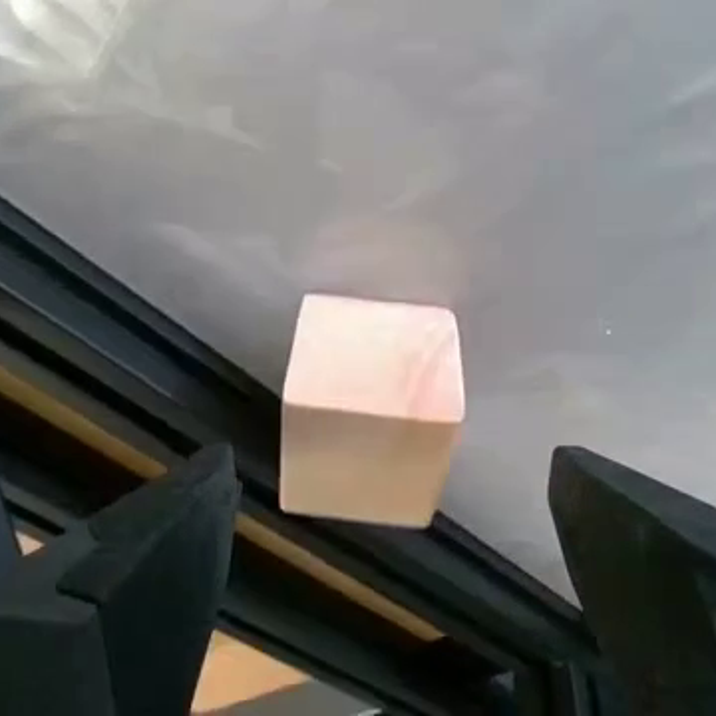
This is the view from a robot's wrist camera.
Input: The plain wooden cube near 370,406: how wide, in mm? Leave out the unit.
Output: 29
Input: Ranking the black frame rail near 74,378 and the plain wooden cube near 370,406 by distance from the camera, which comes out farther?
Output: black frame rail
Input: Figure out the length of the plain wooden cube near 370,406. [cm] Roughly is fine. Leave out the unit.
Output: 4
